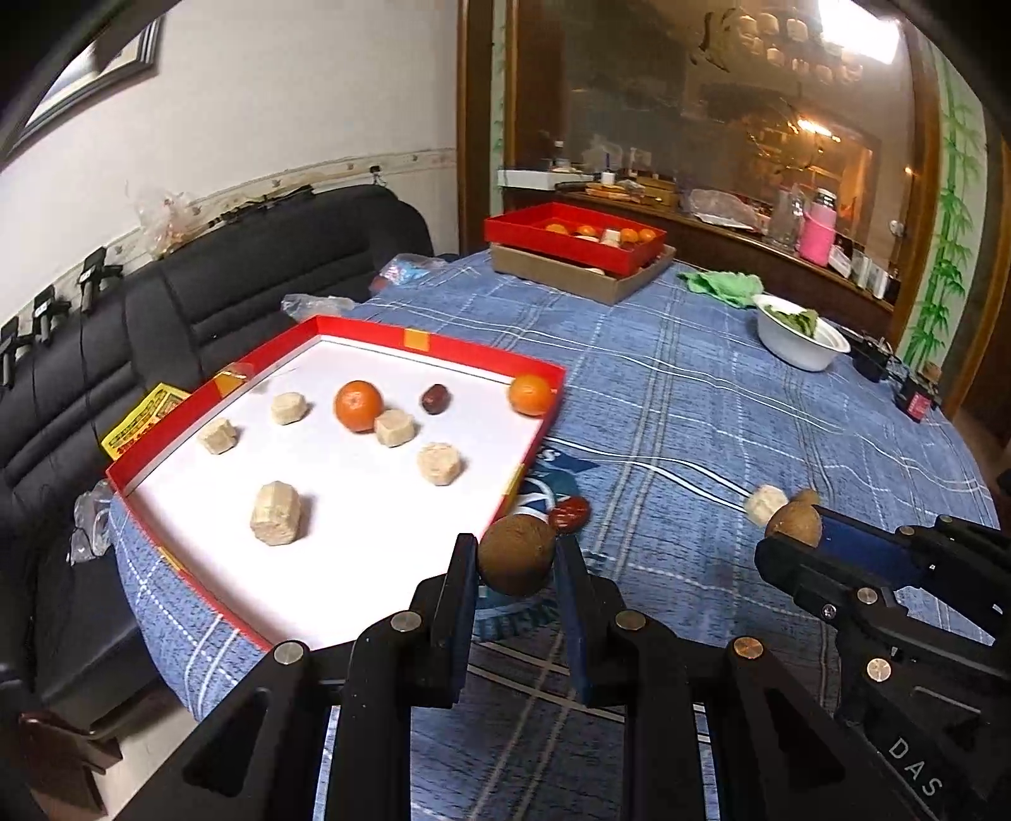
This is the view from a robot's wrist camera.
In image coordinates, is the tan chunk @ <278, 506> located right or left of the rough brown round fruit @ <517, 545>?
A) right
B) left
B
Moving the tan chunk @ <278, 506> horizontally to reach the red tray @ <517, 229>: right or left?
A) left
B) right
B
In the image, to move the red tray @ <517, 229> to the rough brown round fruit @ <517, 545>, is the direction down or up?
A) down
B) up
A
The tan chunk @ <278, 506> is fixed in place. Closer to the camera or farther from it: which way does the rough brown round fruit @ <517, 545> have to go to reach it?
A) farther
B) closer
A
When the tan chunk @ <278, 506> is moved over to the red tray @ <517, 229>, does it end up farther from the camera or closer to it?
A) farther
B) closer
A
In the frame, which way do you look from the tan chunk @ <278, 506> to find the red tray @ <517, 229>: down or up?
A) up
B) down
A
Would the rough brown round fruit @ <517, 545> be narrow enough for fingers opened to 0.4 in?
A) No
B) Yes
A
